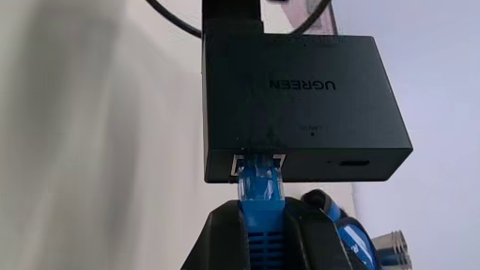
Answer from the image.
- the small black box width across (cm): 6.1
